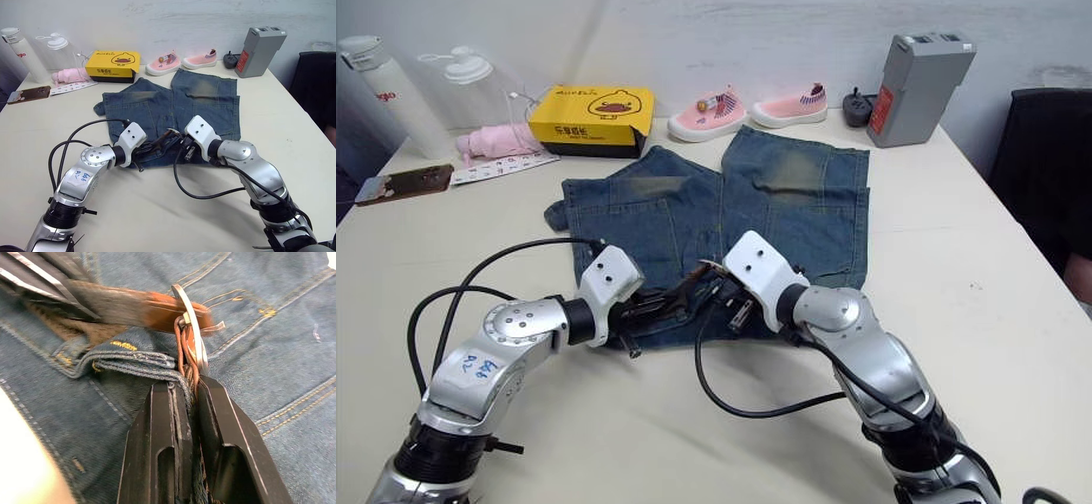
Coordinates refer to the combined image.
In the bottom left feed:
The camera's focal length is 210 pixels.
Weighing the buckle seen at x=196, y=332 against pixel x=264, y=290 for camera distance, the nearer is the buckle seen at x=196, y=332.
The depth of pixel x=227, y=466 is 61 millimeters.
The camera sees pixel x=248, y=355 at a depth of 166 millimeters.
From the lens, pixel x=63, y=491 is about 99 millimeters away.
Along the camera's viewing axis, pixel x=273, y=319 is 197 millimeters out.
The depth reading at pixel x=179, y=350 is 92 millimeters.
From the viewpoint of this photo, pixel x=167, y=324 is 104 millimeters away.
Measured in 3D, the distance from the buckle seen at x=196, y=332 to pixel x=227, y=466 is 57 millimeters.
